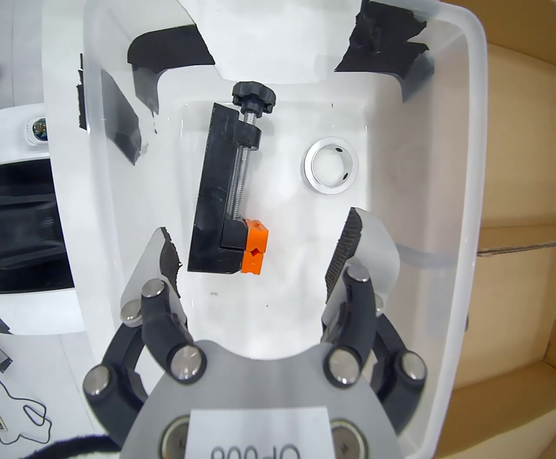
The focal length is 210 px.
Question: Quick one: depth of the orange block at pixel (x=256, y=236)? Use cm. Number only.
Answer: 14.0

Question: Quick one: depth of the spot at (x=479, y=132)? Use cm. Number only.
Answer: 10.1

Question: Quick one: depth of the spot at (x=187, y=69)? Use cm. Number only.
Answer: 17.5

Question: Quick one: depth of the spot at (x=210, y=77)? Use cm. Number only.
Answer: 17.6

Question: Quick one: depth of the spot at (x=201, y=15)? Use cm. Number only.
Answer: 16.9

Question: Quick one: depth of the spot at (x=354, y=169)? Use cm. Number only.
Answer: 19.2

